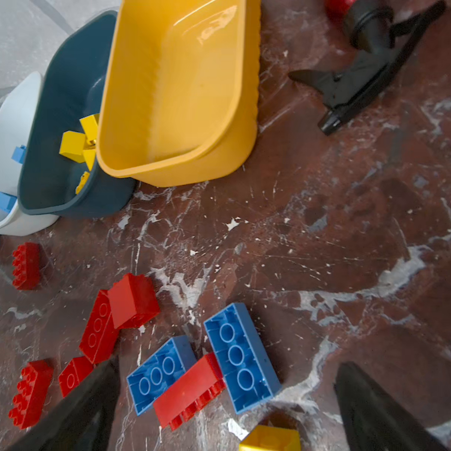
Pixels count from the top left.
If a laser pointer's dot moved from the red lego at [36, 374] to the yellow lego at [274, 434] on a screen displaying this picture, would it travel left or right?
Right.
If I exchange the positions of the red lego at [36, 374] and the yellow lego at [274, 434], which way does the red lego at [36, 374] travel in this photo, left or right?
Right.
